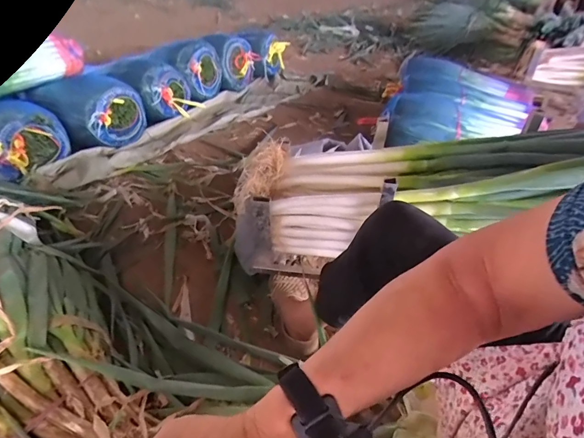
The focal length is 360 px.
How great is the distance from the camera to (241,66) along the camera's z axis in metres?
2.16

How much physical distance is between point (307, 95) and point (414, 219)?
1978 mm

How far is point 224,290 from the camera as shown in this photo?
994 millimetres

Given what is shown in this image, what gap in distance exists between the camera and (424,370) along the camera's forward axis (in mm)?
282

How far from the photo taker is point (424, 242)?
518 millimetres

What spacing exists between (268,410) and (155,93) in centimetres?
167.1

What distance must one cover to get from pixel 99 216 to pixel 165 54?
948mm

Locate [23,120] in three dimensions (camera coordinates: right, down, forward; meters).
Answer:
(-0.930, -0.340, 1.238)

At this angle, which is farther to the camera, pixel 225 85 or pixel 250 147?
pixel 225 85

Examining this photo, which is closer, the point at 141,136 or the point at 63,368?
the point at 63,368

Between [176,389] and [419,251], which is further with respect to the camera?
[176,389]

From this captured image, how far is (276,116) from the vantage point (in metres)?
2.04

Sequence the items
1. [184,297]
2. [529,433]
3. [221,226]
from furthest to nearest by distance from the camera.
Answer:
[221,226] > [184,297] > [529,433]

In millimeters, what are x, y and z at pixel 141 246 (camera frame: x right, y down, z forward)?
(-474, 86, 1128)

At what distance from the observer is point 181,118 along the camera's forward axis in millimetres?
1791

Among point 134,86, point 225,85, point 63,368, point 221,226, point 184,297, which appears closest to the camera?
point 63,368

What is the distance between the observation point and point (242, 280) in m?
1.03

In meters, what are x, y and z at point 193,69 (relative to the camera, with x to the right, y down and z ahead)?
(-0.517, -0.781, 1.871)

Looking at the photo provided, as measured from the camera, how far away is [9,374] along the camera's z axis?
0.61 m

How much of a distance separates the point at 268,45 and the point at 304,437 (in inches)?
94.62

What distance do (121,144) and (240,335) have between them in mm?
1086

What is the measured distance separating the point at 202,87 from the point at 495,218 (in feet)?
5.49

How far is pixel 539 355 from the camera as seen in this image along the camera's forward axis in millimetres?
382
